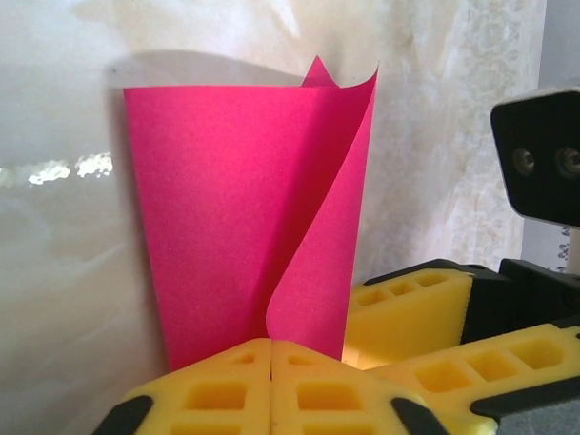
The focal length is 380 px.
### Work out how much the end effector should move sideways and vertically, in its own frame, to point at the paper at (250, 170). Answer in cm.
0.5 centimeters left; 4.2 centimeters up

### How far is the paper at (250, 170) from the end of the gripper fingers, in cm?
4.7 centimeters

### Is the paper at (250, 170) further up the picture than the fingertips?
yes

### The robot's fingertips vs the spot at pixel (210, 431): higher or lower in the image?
higher

